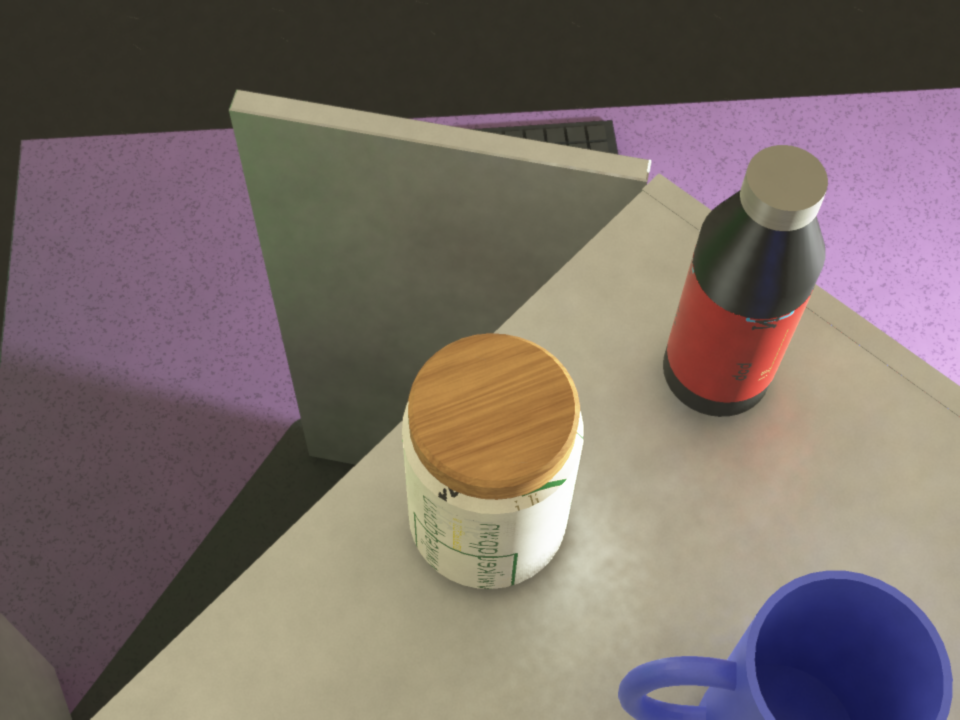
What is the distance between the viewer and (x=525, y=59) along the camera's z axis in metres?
2.186

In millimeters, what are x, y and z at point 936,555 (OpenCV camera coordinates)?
(199, 85, 580)

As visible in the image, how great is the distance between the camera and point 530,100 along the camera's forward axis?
214.6 cm

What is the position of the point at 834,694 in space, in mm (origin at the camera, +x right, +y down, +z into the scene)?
(146, 137, 546)

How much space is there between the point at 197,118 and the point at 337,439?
47.96 inches

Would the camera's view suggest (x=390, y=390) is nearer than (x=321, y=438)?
Yes

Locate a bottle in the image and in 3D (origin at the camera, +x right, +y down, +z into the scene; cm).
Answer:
[748,284], at (10.4, -2.9, 51.6)

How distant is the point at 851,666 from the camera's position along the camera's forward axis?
1.698ft

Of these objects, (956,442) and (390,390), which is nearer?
(956,442)

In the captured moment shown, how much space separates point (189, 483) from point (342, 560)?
20.49 inches

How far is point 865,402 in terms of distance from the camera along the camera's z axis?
2.019 feet

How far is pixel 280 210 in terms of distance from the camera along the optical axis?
0.765 meters

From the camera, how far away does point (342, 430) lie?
1.018 m

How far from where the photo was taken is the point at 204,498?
3.476 ft

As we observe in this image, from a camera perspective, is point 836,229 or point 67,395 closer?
point 67,395

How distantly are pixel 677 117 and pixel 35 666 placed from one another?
0.739 metres

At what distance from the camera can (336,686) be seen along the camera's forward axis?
549 millimetres

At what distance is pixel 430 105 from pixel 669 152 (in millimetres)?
967

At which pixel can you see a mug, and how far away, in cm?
(813, 660), 53.6 cm
